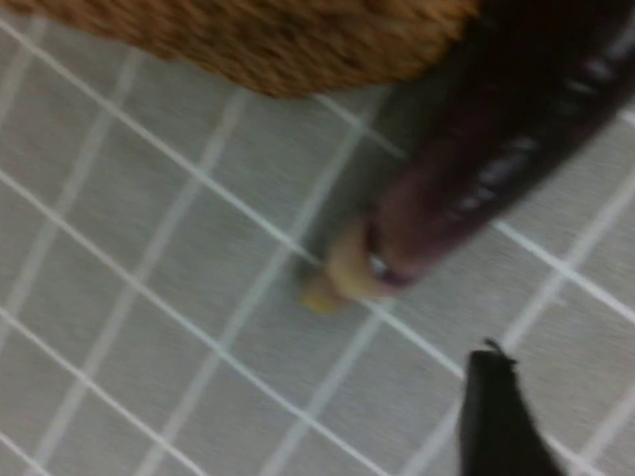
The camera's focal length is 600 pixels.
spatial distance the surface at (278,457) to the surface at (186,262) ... 8cm
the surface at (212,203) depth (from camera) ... 22cm
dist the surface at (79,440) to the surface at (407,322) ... 14cm
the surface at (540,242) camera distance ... 19cm
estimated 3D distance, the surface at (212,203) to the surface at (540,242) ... 11cm
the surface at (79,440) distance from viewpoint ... 25cm
